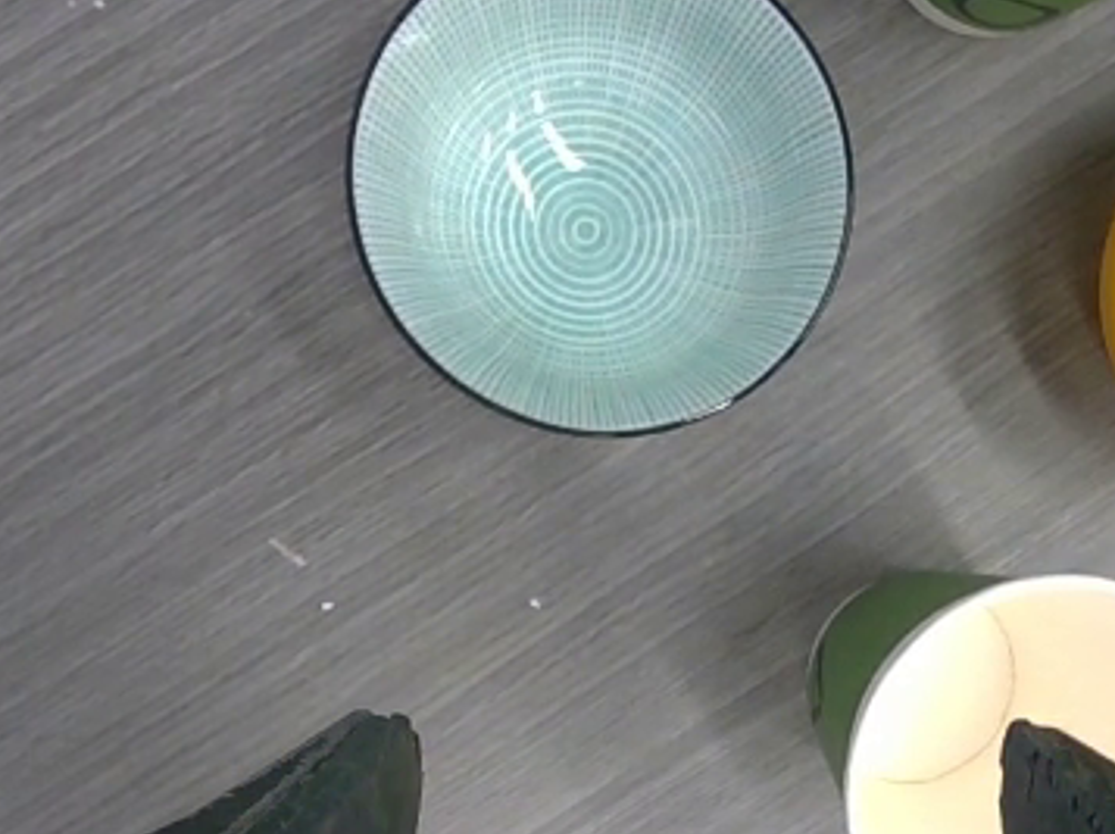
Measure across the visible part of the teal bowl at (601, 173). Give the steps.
Actual size ≈ 11.3 cm
Edges: (348, 179), (854, 179)
Size in the image = 854 - 348 = 506 px
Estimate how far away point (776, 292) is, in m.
0.298
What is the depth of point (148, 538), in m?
0.323
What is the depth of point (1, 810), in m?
0.327
